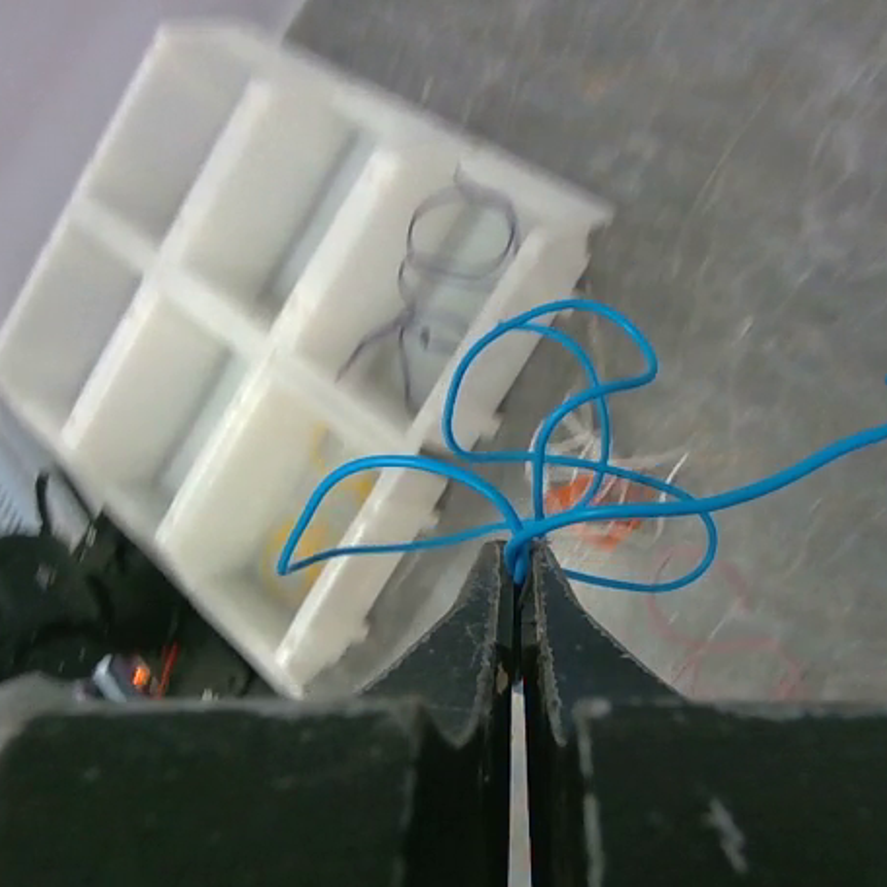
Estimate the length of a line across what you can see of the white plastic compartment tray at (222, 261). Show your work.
Actual size ≈ 33.3 cm
Edge pixels: (155, 555), (398, 100)
Size in the image = √((398 - 155)² + (555 - 100)²) = 516 px
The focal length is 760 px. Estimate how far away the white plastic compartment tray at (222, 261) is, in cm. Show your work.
Distance from the camera = focal length · actual size / size in the image = 760 · 33.3 / 516 = 49.0 cm
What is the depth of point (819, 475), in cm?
40.9
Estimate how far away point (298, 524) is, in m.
0.520
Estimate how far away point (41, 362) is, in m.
0.590
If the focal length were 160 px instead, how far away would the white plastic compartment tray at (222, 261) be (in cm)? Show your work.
Distance from the camera = focal length · actual size / size in the image = 160 · 33.3 / 516 = 10.3 cm
